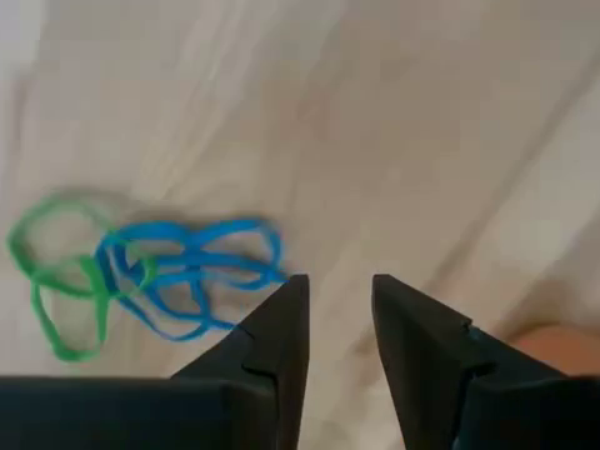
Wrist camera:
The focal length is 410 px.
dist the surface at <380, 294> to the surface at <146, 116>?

11.7 centimetres

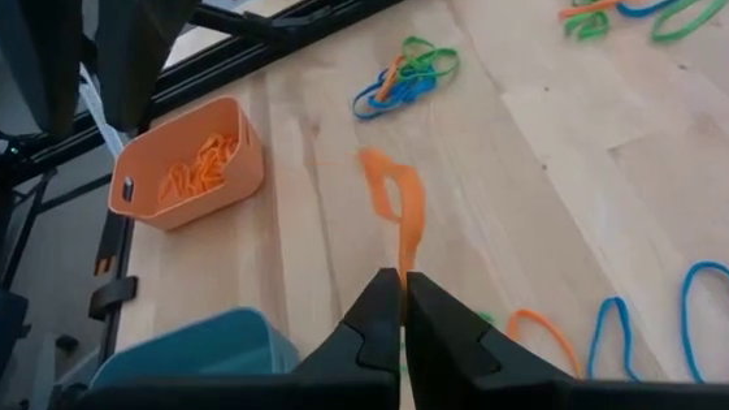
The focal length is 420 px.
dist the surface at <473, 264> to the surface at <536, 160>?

10.3 centimetres

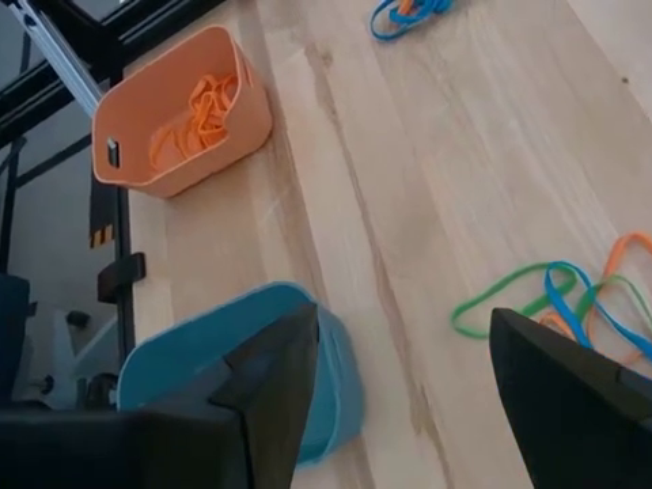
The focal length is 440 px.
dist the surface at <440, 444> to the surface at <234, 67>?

35.1 centimetres

